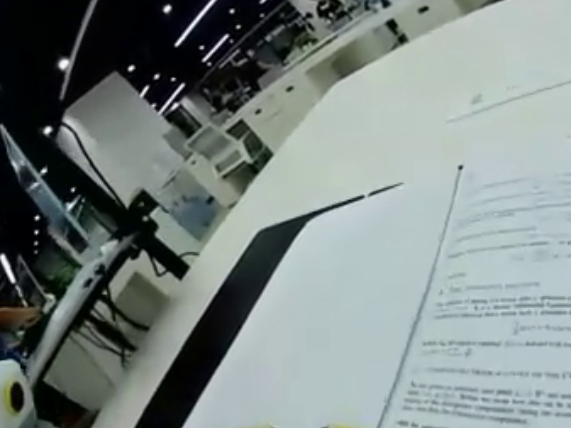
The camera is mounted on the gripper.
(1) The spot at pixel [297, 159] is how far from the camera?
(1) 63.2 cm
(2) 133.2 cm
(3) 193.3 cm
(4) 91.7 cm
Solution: 1
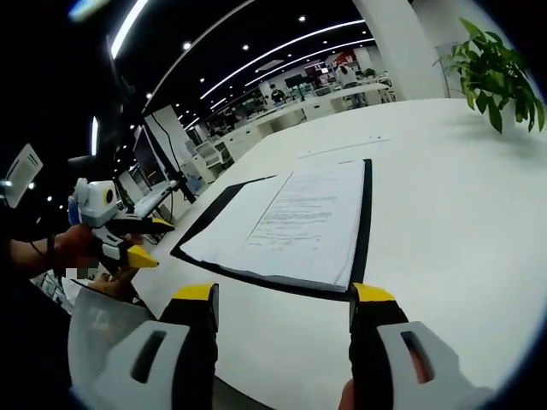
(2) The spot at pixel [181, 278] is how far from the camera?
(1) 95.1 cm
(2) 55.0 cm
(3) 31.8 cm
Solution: 3
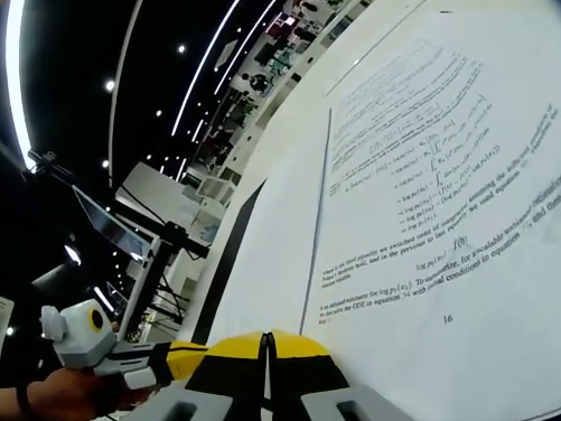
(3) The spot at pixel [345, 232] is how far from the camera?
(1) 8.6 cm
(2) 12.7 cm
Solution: 2
